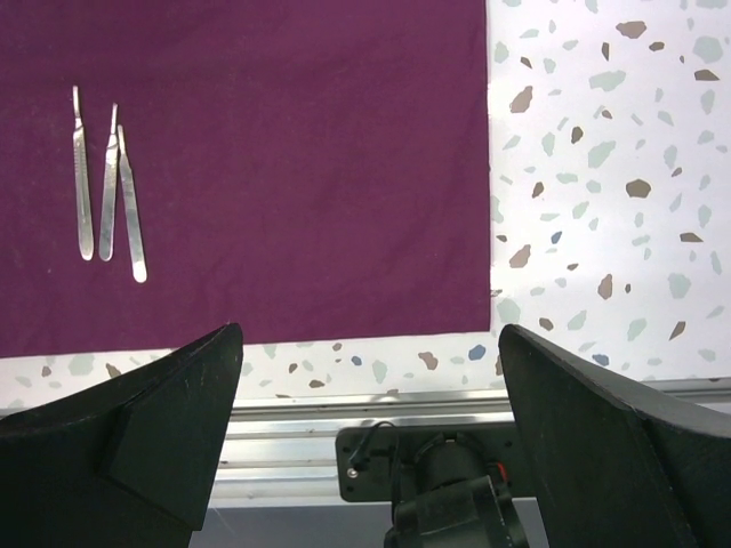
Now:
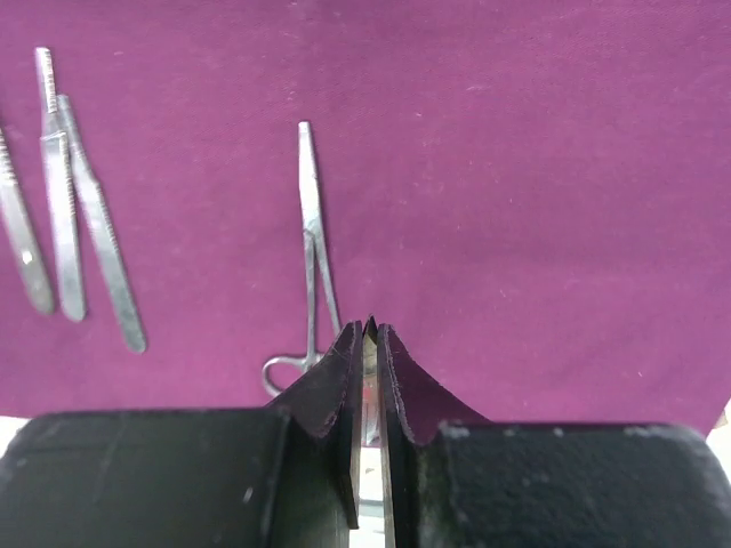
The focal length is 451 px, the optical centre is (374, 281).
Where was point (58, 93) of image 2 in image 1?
[117, 124]
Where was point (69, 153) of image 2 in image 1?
[118, 154]
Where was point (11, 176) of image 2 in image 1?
[85, 170]
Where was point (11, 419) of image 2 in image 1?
[45, 357]
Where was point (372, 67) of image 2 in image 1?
[266, 99]
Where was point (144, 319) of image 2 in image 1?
[148, 255]
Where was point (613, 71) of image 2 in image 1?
[369, 91]
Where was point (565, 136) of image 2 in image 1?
[356, 121]
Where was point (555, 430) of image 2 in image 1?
on the gripper
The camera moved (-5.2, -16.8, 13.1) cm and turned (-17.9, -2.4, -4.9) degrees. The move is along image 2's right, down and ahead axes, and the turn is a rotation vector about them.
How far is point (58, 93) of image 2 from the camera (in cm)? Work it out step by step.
Same point in image 1: (117, 124)
Lens distortion: small
Corrected for the turn = (117, 124) rotated by (17.9, 2.4, 4.9) degrees = (119, -79)
Shift in y = -79 − 93 = -172 px
Pixels from centre = -79 − 281 = -360 px
Depth = (focal length × move down − pixels from centre × move ahead) ÷ shift = (451 × (-16.8) − (-360) × 13.1) ÷ (-172) = (-7576.8 − (-4716)) ÷ (-172) = -2860.8 ÷ (-172) = 16.6 cm
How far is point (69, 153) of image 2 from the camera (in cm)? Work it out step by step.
Same point in image 1: (118, 154)
Lens distortion: small
Corrected for the turn = (118, 154) rotated by (17.9, 2.4, 4.9) degrees = (123, -39)
Shift in y = -39 − 153 = -192 px
Pixels from centre = -39 − 281 = -320 px
Depth = (focal length × move down − pixels from centre × move ahead) ÷ shift = (451 × (-16.8) − (-320) × 13.1) ÷ (-192) = (-7576.8 − (-4192)) ÷ (-192) = -3384.8 ÷ (-192) = 17.6 cm
